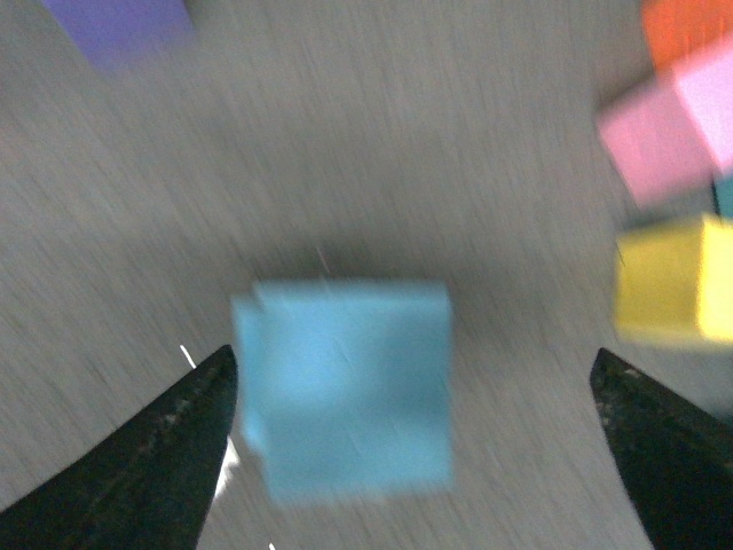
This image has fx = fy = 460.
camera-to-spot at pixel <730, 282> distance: 0.230m
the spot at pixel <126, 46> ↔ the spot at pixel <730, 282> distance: 0.331m
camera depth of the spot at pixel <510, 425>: 0.266m
